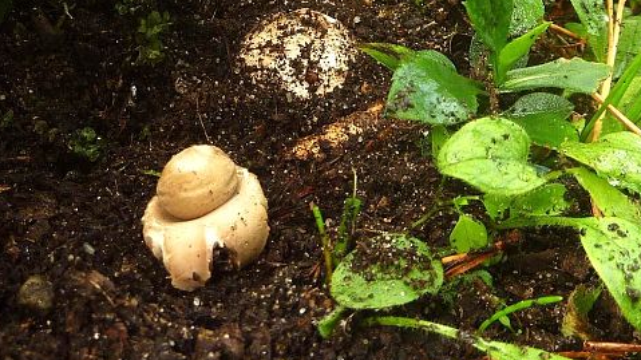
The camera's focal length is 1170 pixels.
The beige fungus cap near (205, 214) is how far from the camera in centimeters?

40.7 centimetres.

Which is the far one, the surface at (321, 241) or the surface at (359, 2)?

The surface at (359, 2).

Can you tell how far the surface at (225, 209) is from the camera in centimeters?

40.4 centimetres.

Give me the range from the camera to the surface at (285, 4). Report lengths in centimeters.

49.0 centimetres.

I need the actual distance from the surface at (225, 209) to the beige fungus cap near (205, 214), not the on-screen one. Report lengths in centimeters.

0.8 centimetres.

